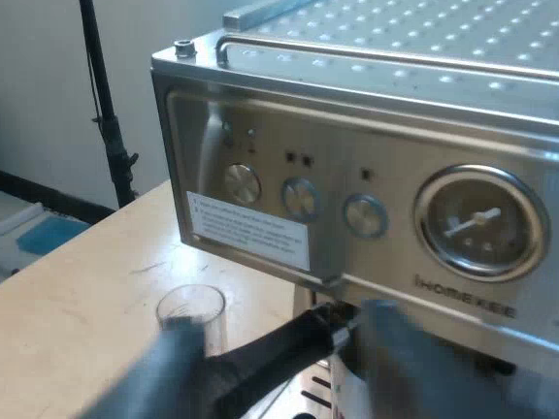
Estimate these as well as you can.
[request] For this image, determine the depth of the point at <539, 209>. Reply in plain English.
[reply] The camera sees the point at <539, 209> at a depth of 19.7 centimeters.
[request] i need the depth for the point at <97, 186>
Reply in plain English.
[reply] Looking through the camera, the point at <97, 186> is about 202.0 centimeters away.
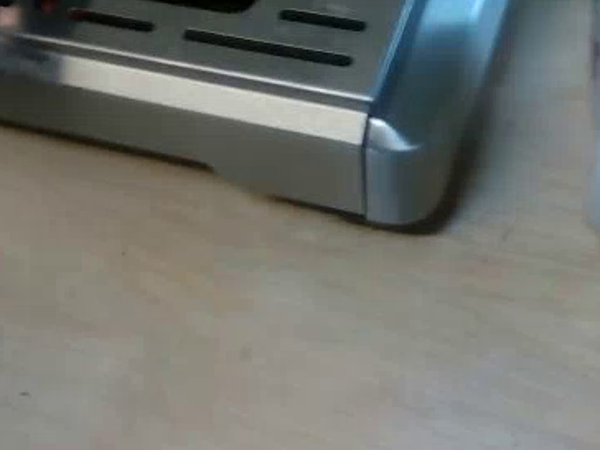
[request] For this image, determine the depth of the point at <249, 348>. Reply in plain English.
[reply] The camera sees the point at <249, 348> at a depth of 37.5 centimeters.
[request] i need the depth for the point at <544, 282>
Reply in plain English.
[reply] Looking through the camera, the point at <544, 282> is about 36.3 centimeters away.
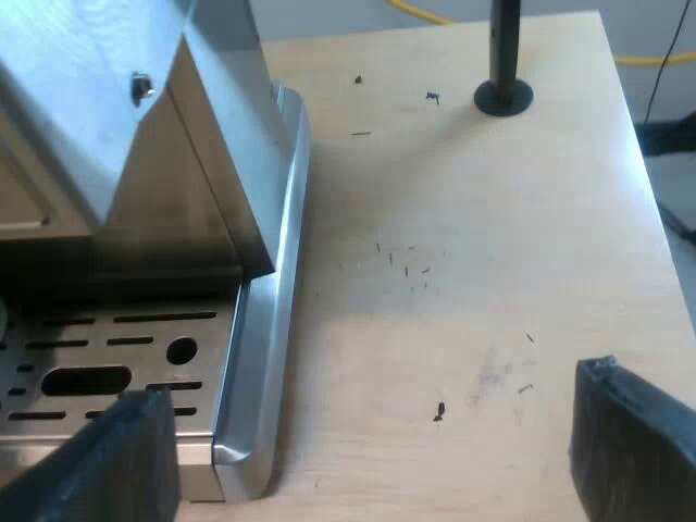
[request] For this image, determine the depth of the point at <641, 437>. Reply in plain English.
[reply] The camera sees the point at <641, 437> at a depth of 8.8 centimeters.
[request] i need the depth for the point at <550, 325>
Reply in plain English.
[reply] Looking through the camera, the point at <550, 325> is about 44.2 centimeters away.
